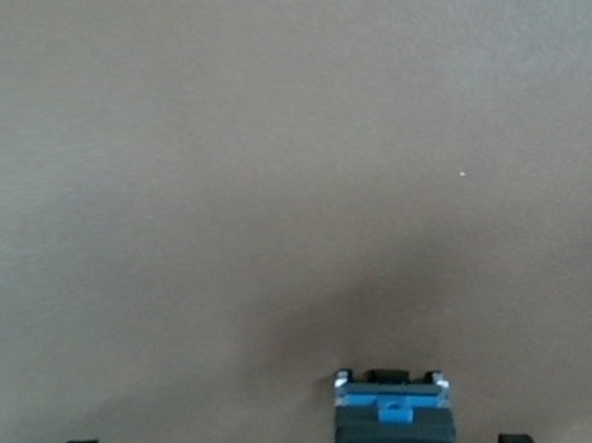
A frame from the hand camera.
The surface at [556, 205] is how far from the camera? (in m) About 0.180 m from the camera.
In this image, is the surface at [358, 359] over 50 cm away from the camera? nope
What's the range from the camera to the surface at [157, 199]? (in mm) Its depth is about 189 mm.
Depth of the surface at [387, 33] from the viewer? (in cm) 17.6 cm or so.
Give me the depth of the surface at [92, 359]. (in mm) About 199 mm from the camera.
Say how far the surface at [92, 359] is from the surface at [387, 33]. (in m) approx 0.124 m
